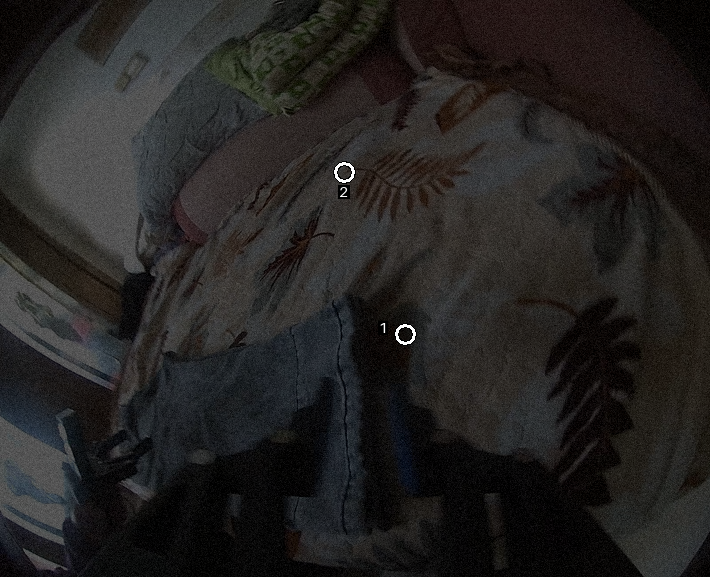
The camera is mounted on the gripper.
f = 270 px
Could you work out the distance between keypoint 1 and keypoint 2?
About 27.5 cm
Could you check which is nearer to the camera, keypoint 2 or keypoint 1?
Keypoint 1
